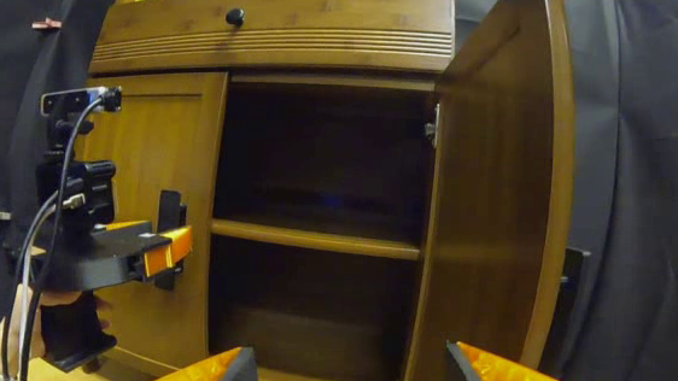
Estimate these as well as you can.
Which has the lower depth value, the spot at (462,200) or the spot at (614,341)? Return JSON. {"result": "spot at (462,200)"}
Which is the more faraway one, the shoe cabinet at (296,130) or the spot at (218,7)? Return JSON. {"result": "shoe cabinet at (296,130)"}
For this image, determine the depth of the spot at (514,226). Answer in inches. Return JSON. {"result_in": 7.2}
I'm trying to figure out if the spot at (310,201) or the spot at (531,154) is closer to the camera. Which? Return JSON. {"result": "spot at (531,154)"}
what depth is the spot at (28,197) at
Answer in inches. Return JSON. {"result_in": 33.9}
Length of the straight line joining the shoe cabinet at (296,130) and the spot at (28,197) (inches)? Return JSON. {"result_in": 33.0}
